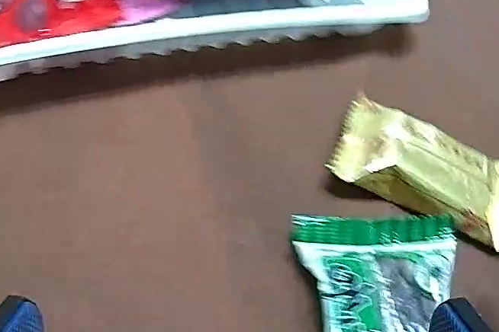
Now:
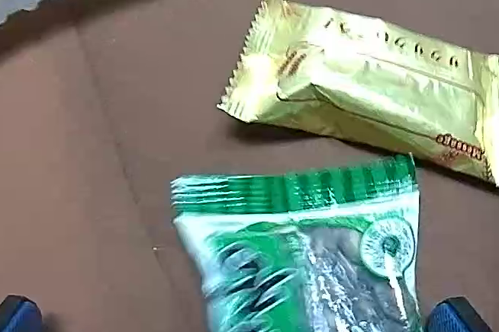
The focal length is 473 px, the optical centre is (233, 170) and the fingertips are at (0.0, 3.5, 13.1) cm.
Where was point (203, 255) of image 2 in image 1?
[316, 269]
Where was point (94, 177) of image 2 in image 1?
[222, 201]
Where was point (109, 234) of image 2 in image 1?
[235, 246]
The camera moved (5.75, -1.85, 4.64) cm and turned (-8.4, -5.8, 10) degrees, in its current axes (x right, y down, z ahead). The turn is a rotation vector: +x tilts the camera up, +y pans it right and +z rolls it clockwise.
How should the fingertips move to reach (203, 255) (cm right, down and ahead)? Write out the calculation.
Match in image 1: (316, 269)
Lens distortion: small
With the camera's turn undone = (316, 269) rotated by (8.4, 5.8, -10) degrees = (375, 180)
Disparity in x = 375 - 203 = 172 px
Pixels from centre = 375 - 233 = 142 px
Depth = (focal length * move right - pixels from centre * move ahead) / disparity = (473 * 5.75 - 142 * 4.64) / 172 = (2719.75 - 658.88) / 172 = 2060.87 / 172 = 12.0 cm
Right of the camera = (x - centre x) * depth / focal length = (203 - 233) * 12.0 / 473 = -0.8 cm
Down from the camera = (y - centre y) * depth / focal length = (255 - 170) * 12.0 / 473 = 2.2 cm
From the fingertips = (right, down, depth) - fingertips = (-0.8, 2.2, 12.0) - (0.0, 3.5, 13.1) = (-0.8, -1.3, -1.1) cm
Between the fingers? maybe
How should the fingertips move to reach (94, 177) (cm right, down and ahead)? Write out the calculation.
Match in image 1: (222, 201)
Lens distortion: small
With the camera's turn undone = (222, 201) rotated by (8.4, 5.8, -10) degrees = (269, 129)
Disparity in x = 269 - 94 = 175 px
Pixels from centre = 269 - 233 = 36 px
Depth = (focal length * move right - pixels from centre * move ahead) / disparity = (473 * 5.75 - 36 * 4.64) / 175 = (2719.75 - 167.04) / 175 = 2552.71 / 175 = 14.6 cm
Right of the camera = (x - centre x) * depth / focal length = (94 - 233) * 14.6 / 473 = -4.3 cm
Down from the camera = (y - centre y) * depth / focal length = (177 - 170) * 14.6 / 473 = 0.2 cm
From the fingertips = (right, down, depth) - fingertips = (-4.3, 0.2, 14.6) - (0.0, 3.5, 13.1) = (-4.3, -3.3, 1.5) cm
Between the fingers? no
